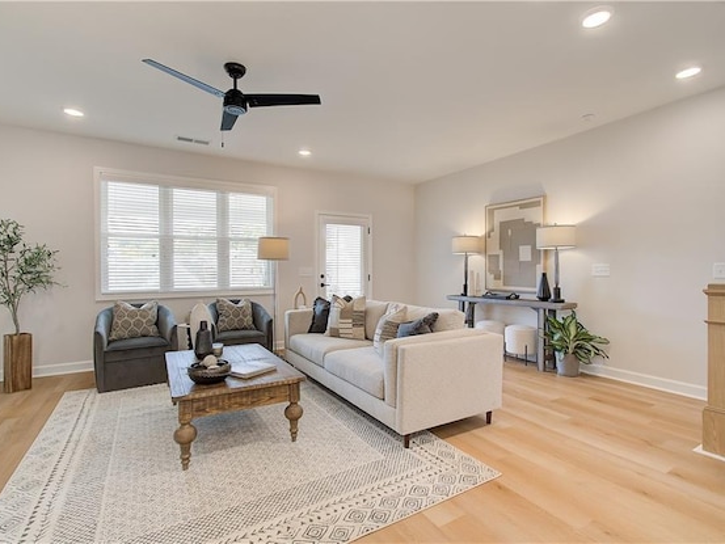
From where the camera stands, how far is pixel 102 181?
14.8ft

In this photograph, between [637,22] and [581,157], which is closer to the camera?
[637,22]

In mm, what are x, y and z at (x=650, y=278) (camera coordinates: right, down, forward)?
(2884, 65, 3817)

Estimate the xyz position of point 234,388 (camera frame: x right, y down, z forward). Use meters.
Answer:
(-0.81, 0.74, 2.37)

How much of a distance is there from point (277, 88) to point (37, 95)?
7.06 feet

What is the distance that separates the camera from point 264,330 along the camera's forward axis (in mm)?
4563

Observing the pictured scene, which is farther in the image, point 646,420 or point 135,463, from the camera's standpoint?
point 646,420

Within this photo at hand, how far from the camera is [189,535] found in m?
1.72

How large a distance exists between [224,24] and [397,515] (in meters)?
3.01

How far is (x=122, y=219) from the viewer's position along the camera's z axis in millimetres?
4629

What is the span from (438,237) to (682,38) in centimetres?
409

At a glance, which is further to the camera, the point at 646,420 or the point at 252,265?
the point at 252,265

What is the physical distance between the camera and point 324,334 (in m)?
4.19

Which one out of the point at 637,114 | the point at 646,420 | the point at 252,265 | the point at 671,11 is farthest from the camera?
the point at 252,265

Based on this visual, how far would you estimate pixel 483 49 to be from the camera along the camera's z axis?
267 centimetres

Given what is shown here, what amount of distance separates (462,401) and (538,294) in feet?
7.93

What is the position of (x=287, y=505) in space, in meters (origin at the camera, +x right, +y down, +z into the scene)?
(-0.39, 1.20, 1.94)

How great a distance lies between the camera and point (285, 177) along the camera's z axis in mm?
5688

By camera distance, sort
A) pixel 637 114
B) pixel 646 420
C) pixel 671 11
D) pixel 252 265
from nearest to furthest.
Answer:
1. pixel 671 11
2. pixel 646 420
3. pixel 637 114
4. pixel 252 265

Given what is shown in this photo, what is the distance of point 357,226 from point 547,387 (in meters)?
3.75

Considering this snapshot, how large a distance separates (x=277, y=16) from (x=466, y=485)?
298 centimetres

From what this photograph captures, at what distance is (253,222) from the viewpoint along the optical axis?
5.49 m

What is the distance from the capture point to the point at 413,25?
241 centimetres
